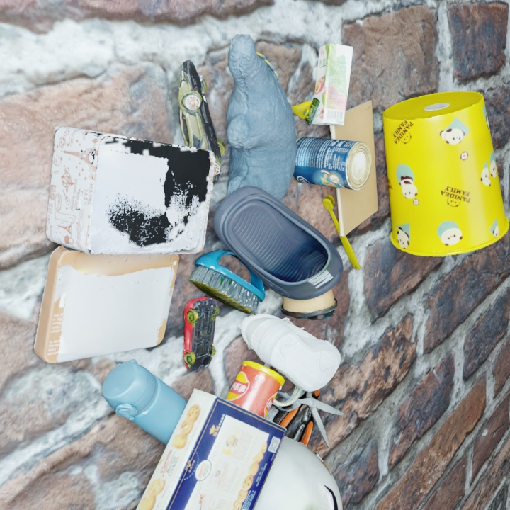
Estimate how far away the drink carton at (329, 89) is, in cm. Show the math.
Edges: (336, 43), (325, 125)
True size across the line of sight: about 12.9 cm
Size in pixels = sqrt((336 - 325)^2 + (125 - 43)^2) = 83 px
Focal length: about 650 px
Depth = focal length * true size / size in pixels = 650 * 12.9 / 83 = 101.0 cm
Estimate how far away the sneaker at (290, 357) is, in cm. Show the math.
Edges: (242, 320), (333, 377)
True size across the line of sight: about 17.2 cm
Size in pixels = sqrt((333 - 242)^2 + (377 - 320)^2) = 107 px
Depth = focal length * true size / size in pixels = 650 * 17.2 / 107 = 104.5 cm
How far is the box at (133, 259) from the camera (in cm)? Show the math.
Edges: (87, 129), (87, 358)
True size across the line of sight: about 26.4 cm
Size in pixels = 358 - 129 = 229 px
Depth = focal length * true size / size in pixels = 650 * 26.4 / 229 = 74.9 cm
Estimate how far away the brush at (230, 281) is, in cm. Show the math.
Edges: (195, 260), (264, 297)
True size across the line of sight: about 11.0 cm
Size in pixels = sqrt((264 - 195)^2 + (297 - 260)^2) = 78 px
Depth = focal length * true size / size in pixels = 650 * 11.0 / 78 = 91.7 cm
